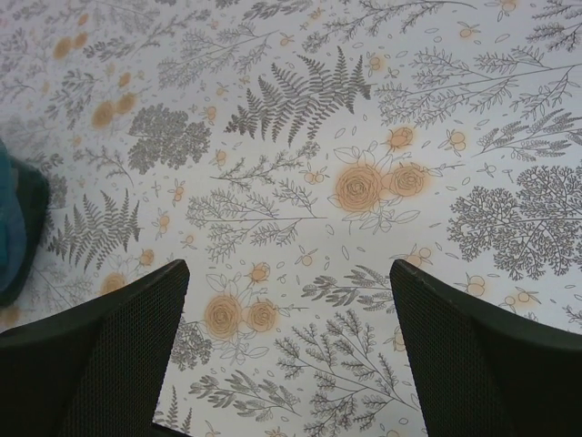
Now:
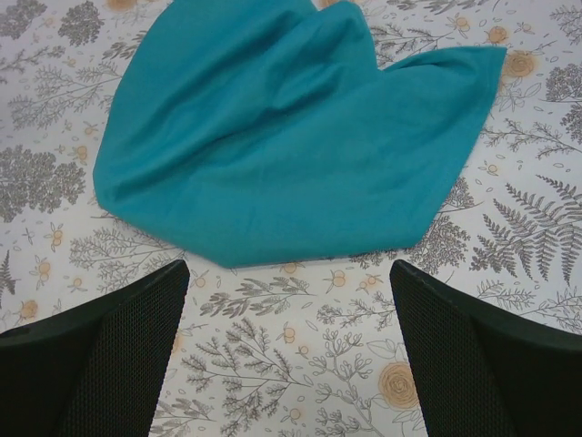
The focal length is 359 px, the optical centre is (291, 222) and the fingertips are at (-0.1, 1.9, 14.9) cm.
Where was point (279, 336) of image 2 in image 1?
[388, 340]
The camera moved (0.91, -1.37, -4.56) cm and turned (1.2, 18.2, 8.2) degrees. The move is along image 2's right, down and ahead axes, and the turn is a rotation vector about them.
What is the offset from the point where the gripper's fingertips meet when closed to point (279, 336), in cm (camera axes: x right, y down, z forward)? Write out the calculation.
In image 1: (388, 340)
Lens distortion: small
Corrected for the turn = (388, 340) rotated by (-1.2, -18.2, -8.2) degrees = (288, 337)
Disparity in x = 288 - 279 = 9 px, too small to triangulate
Depth by eye ≈ 32.9 cm
Right of the camera = (x - centre x) * depth / focal length = (279 - 291) * 32.9 / 359 = -1.1 cm
Down from the camera = (y - centre y) * depth / focal length = (336 - 222) * 32.9 / 359 = 10.4 cm
From the fingertips = (right, down, depth) - fingertips = (-1.1, 10.4, 32.9) - (-0.1, 1.9, 14.9) = (-1.0, 8.5, 18.0) cm
Would the fingertips close on that exact spot? no
